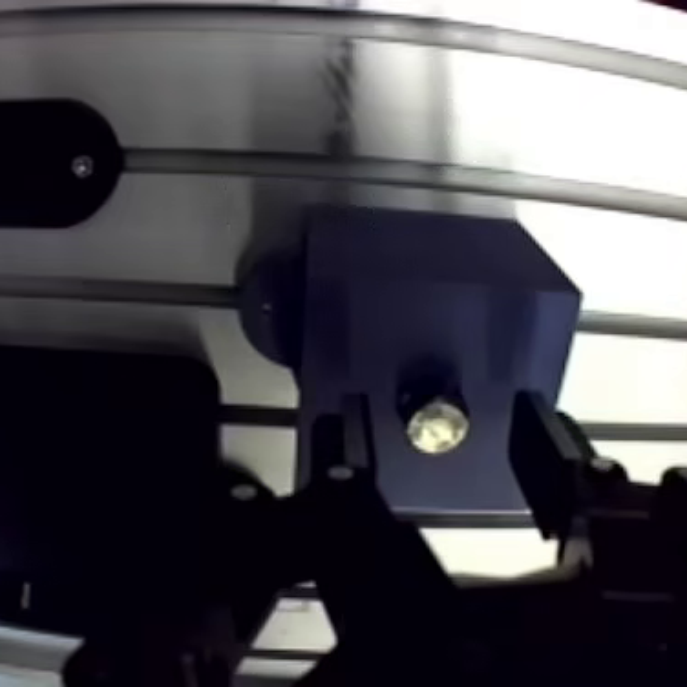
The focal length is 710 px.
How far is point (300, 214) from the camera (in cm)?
24.0
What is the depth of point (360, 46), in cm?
21.3
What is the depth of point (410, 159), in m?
0.23
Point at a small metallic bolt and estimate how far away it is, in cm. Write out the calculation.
Location: (437, 428)
Edge pixels: (417, 448), (457, 408)
Span in the image = sqrt((457 - 417)**2 + (448 - 408)**2) = 57 px
Real span ~ 1.6 cm
Depth = focal length * real span / span in the image = 710 * 1.6 / 57 = 19.9 cm
